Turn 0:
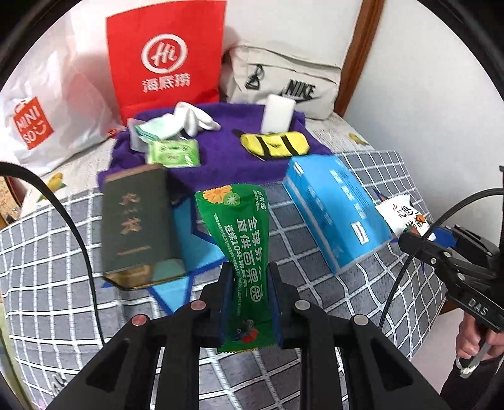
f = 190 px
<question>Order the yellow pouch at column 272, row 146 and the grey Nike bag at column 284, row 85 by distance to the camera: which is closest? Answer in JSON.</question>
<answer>{"value": "yellow pouch"}</answer>
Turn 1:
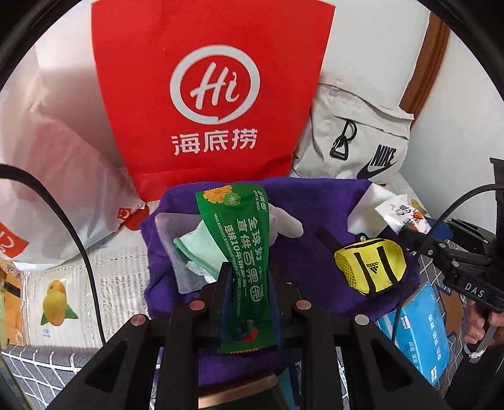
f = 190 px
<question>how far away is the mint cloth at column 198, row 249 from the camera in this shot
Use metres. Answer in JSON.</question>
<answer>{"value_m": 0.183}</answer>
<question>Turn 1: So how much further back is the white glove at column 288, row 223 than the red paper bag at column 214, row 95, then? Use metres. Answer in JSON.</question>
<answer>{"value_m": 0.052}</answer>
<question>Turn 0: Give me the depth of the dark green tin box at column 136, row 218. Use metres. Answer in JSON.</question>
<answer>{"value_m": 0.156}</answer>
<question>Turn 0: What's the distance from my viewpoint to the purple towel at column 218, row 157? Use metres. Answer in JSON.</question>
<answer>{"value_m": 0.294}</answer>
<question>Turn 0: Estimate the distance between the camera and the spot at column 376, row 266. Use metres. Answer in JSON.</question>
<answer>{"value_m": 0.231}</answer>
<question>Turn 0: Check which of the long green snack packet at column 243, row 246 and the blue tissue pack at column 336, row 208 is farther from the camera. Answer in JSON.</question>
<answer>{"value": "blue tissue pack"}</answer>
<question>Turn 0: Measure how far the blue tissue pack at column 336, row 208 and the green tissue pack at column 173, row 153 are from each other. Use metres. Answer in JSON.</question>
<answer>{"value_m": 0.221}</answer>
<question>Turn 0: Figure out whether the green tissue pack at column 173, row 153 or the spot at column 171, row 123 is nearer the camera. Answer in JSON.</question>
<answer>{"value": "green tissue pack at column 173, row 153"}</answer>
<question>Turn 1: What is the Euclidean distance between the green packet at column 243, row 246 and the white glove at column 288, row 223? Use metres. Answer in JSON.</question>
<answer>{"value_m": 0.098}</answer>
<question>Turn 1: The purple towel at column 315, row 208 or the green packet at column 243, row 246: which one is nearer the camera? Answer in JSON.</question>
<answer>{"value": "green packet"}</answer>
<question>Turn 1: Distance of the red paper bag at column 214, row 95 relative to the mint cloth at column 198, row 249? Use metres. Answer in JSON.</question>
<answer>{"value_m": 0.151}</answer>
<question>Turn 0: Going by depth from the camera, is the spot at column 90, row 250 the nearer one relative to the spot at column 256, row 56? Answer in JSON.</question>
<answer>{"value": true}</answer>
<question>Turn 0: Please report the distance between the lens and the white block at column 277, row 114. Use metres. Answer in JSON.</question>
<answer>{"value_m": 0.315}</answer>
